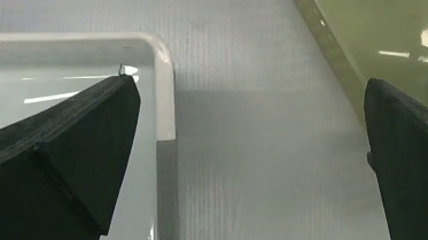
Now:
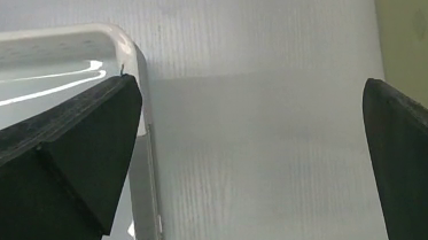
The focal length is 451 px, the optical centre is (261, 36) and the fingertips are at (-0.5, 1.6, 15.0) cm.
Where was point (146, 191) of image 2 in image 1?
[171, 194]
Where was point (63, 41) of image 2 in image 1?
[102, 46]
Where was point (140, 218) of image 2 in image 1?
[163, 219]
